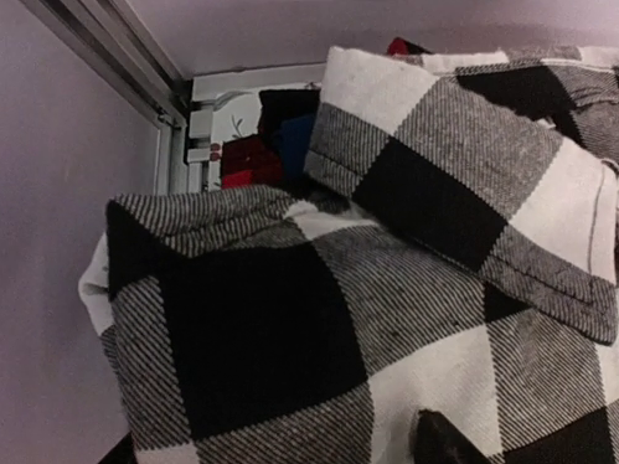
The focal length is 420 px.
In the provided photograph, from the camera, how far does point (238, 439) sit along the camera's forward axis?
0.07m

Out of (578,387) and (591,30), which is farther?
(591,30)

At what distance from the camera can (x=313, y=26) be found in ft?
0.80

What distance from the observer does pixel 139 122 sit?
0.936 ft

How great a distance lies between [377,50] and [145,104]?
169mm

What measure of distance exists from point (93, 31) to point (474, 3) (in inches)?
8.81

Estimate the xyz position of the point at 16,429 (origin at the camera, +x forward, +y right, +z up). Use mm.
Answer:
(152, -137, -95)

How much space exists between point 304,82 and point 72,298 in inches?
7.99

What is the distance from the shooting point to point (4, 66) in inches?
6.02

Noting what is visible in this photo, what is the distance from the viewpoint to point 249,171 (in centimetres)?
17.8

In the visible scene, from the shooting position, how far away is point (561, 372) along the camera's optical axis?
3.44 inches

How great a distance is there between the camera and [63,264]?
0.672ft

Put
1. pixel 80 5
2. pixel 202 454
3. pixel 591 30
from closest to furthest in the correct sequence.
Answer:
pixel 202 454 < pixel 80 5 < pixel 591 30

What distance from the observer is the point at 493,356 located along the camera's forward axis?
8.8cm

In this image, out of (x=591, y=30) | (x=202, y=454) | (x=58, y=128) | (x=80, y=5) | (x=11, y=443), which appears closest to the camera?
(x=202, y=454)

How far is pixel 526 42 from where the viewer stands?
0.814 ft

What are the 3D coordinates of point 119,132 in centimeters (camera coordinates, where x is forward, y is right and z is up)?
(26.1, -12.8, 6.7)

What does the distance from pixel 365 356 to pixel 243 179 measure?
0.11 meters

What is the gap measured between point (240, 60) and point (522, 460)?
0.28m

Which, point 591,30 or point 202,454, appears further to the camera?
point 591,30

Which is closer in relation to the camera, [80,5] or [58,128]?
[80,5]

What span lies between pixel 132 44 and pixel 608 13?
0.31 meters

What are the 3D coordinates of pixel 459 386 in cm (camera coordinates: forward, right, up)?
(8.7, 3.4, -3.5)
